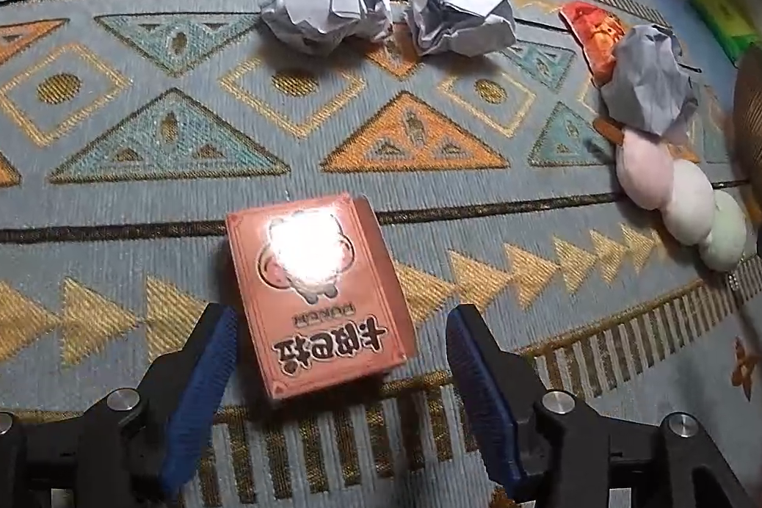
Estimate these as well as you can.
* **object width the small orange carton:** 4.3 centimetres
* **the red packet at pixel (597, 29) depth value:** 25.5 centimetres
